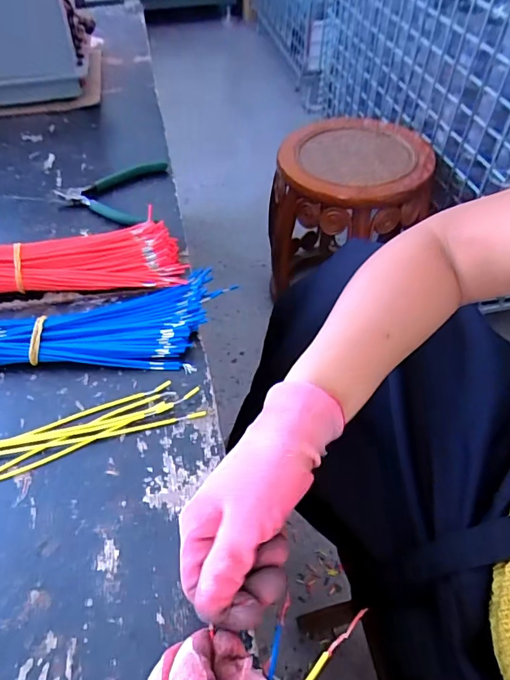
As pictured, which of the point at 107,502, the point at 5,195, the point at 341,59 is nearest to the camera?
the point at 107,502

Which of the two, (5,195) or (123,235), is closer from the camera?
(123,235)

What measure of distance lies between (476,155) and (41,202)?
2.530 feet

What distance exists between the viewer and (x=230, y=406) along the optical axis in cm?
106.1

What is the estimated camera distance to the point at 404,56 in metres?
1.10

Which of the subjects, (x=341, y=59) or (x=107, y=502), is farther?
(x=341, y=59)

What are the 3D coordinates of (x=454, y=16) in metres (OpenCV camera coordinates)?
(0.359, -0.586, 0.951)

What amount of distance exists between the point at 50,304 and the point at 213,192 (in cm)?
122.2

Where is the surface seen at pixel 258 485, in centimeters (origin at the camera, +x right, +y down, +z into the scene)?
(0.1, 8.0, 25.1)

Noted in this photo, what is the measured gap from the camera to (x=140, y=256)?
49.5cm

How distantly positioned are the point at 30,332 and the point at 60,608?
0.805ft

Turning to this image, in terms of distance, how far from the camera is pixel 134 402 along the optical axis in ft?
1.30

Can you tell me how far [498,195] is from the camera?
358 mm

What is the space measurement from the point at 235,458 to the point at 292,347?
1.056ft

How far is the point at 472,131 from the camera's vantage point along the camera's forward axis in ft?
3.08

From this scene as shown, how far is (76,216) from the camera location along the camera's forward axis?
570 mm

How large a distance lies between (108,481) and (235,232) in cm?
117.3

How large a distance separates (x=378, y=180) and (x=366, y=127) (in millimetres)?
235

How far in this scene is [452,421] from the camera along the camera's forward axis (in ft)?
1.51

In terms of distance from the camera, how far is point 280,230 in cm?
105.5

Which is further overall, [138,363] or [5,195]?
[5,195]

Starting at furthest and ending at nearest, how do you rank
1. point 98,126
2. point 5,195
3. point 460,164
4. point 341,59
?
point 341,59
point 460,164
point 98,126
point 5,195

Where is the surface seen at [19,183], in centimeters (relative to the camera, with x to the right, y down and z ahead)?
(-31.3, -20.5, 61.6)
